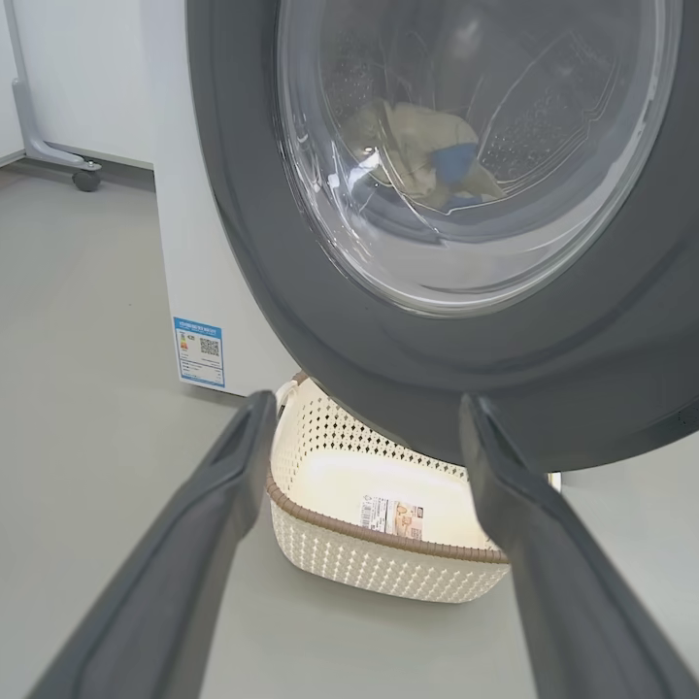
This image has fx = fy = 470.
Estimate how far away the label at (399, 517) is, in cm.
56.0
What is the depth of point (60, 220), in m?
1.06
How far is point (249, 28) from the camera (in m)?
0.39
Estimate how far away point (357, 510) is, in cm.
57.5
